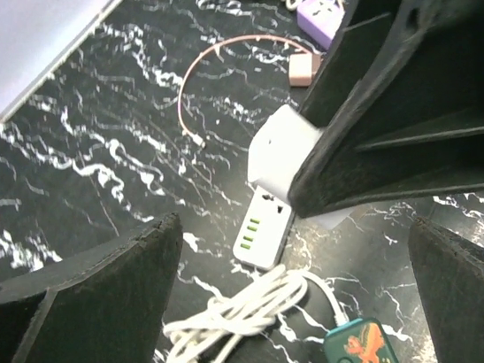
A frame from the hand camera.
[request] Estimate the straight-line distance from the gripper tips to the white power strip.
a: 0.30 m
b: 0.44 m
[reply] a
